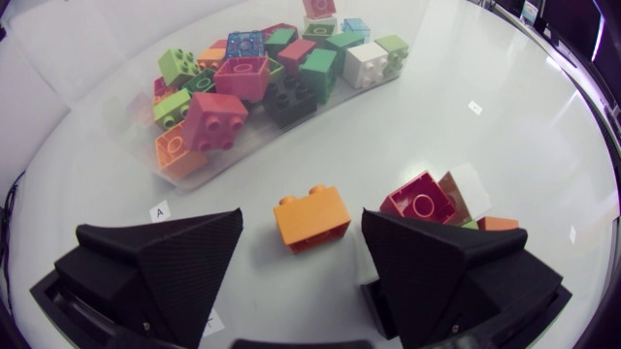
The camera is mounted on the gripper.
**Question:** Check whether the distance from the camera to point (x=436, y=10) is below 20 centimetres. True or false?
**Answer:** false

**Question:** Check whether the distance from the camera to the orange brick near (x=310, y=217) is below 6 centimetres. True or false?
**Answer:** false

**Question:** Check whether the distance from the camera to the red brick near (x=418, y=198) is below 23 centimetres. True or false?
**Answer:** true

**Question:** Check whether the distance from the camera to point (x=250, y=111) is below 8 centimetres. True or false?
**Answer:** false

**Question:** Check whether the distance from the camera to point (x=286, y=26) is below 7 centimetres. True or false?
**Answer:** false

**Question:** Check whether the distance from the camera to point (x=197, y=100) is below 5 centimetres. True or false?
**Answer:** false

